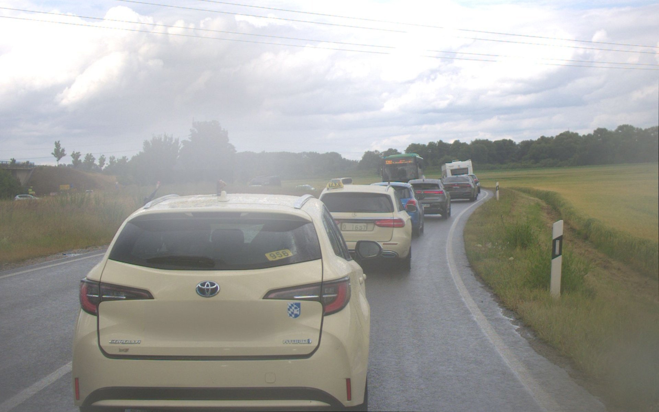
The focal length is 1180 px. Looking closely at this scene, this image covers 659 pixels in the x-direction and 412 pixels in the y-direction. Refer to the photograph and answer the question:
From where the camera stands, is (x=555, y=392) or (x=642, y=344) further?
(x=642, y=344)

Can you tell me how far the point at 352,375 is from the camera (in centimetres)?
628

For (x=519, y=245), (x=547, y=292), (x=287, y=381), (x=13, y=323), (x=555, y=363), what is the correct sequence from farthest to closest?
(x=519, y=245), (x=547, y=292), (x=13, y=323), (x=555, y=363), (x=287, y=381)

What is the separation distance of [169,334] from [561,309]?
25.3 ft

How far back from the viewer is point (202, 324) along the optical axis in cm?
627

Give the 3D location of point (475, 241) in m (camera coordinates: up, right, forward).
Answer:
(-0.98, 3.71, 29.48)

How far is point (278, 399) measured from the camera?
6.13m

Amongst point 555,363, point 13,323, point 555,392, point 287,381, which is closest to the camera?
point 287,381

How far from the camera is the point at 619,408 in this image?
26.3ft

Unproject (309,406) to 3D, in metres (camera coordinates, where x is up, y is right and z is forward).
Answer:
(-1.07, -0.09, 6.17)

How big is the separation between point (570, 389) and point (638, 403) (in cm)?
100

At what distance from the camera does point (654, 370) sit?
857 centimetres

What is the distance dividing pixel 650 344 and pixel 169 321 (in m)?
6.22

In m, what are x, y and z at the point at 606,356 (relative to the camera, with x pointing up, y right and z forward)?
(-1.30, 2.35, 9.92)

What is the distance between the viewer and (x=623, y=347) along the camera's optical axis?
1049 cm

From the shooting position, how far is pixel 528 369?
979 cm

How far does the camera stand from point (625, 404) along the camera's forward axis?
797 centimetres

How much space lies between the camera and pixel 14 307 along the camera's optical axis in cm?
1419

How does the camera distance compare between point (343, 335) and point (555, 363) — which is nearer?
point (343, 335)

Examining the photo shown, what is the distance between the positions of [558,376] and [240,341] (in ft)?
13.3

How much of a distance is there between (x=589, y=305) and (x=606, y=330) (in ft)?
11.2

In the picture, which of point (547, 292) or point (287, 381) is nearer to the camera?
point (287, 381)

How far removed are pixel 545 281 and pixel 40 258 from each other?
12.1 meters
